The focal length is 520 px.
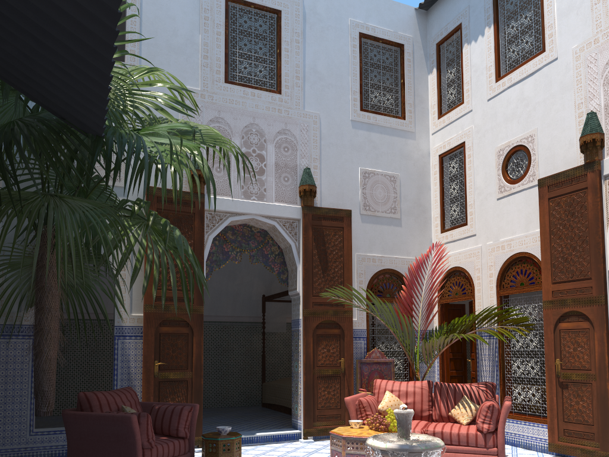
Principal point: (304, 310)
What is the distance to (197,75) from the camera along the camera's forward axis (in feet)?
17.6

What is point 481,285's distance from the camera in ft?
18.5

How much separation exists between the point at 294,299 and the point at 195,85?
2.45m

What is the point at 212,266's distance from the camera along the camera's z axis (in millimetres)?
5573

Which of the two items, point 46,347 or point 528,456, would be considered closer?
point 46,347

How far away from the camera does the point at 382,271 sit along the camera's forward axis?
6109 mm

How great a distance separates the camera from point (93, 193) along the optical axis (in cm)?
431

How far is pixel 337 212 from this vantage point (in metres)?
5.79

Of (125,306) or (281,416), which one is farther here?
(281,416)

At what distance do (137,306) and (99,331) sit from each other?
9.11ft

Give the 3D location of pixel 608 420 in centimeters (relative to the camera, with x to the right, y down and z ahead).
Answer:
(244, 88, 419)

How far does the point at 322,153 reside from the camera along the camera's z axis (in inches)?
232

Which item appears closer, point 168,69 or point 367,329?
point 168,69

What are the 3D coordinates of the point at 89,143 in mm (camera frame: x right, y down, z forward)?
(-1180, -917, 2858)

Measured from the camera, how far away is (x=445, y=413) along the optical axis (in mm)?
4553

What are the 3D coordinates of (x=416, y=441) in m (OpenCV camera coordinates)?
(0.57, 0.66, 2.63)

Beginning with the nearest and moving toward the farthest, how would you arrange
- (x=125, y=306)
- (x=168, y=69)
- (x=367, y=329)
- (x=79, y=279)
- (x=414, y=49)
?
(x=79, y=279) < (x=125, y=306) < (x=168, y=69) < (x=367, y=329) < (x=414, y=49)

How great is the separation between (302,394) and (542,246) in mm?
2770

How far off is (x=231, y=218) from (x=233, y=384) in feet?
11.3

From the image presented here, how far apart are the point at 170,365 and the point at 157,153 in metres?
2.06

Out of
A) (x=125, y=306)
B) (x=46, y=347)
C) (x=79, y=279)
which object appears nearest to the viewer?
(x=46, y=347)

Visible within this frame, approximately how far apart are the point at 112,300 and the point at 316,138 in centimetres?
288

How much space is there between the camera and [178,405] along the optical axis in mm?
4102
